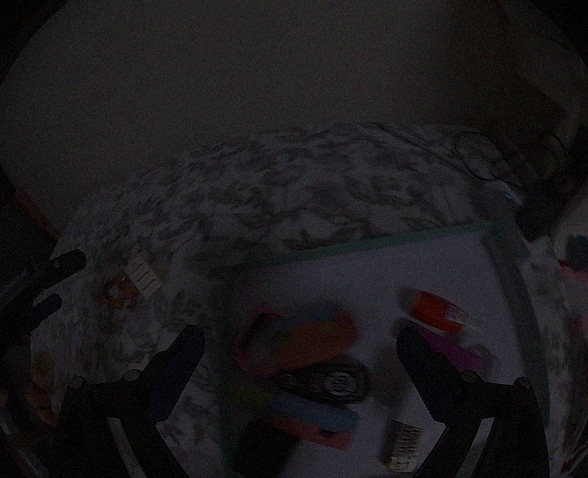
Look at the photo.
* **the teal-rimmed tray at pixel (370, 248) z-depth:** 0.211 m.
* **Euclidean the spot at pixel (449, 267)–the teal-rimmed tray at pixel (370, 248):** 0.090 m.
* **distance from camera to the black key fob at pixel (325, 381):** 0.142 m.
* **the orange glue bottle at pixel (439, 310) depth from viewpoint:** 0.159 m.
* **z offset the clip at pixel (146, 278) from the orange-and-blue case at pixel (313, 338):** 0.077 m.
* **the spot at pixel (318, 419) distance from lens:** 0.121 m.
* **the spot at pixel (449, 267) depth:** 0.197 m.
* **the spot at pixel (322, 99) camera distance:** 0.398 m.
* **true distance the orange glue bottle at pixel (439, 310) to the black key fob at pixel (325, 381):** 0.111 m.
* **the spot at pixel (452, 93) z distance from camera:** 0.327 m.
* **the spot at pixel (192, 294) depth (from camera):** 0.250 m.
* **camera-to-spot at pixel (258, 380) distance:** 0.177 m.
